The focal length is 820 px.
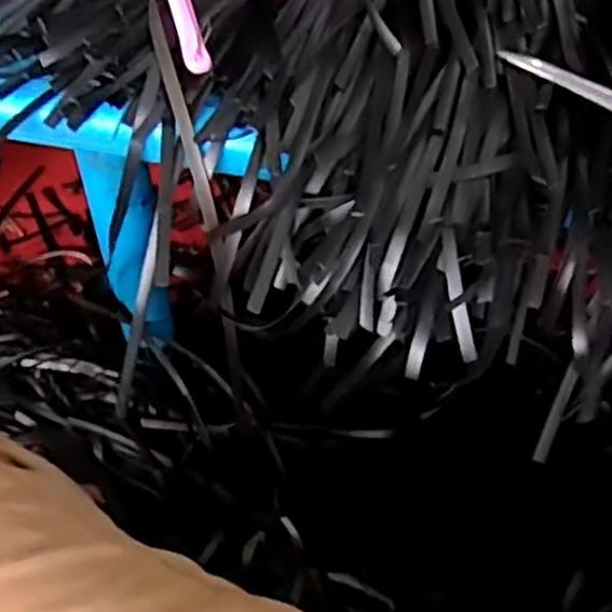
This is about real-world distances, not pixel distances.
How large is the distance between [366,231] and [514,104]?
0.416 feet

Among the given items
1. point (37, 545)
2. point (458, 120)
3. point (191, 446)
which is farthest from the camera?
point (191, 446)

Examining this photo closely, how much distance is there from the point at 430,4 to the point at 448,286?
0.648ft

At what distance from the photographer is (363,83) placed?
526 mm

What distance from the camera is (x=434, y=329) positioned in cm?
49.5

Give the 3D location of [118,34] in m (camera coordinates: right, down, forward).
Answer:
(-0.126, -0.182, 0.542)

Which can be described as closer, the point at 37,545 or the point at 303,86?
the point at 37,545

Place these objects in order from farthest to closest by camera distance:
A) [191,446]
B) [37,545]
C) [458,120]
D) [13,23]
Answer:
[191,446] > [13,23] > [458,120] > [37,545]

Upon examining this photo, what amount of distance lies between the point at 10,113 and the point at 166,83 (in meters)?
0.107

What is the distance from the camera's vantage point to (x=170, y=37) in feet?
1.757

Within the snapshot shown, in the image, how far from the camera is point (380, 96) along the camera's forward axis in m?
0.520

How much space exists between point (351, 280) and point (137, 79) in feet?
0.634

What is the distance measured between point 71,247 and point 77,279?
0.061 m

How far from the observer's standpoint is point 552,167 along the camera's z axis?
491 millimetres

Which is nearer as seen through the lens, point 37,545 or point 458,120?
point 37,545

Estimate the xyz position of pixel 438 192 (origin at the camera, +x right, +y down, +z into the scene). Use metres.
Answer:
(0.079, -0.068, 0.489)

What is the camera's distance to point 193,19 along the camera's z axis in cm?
53.4

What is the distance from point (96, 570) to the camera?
0.396 metres

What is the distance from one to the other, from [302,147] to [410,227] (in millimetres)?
83

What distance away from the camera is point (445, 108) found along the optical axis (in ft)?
1.660

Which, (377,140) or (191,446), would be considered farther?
(191,446)

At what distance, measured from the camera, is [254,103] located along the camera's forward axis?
20.51 inches

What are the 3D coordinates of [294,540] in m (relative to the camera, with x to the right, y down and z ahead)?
(-0.012, 0.232, 0.820)
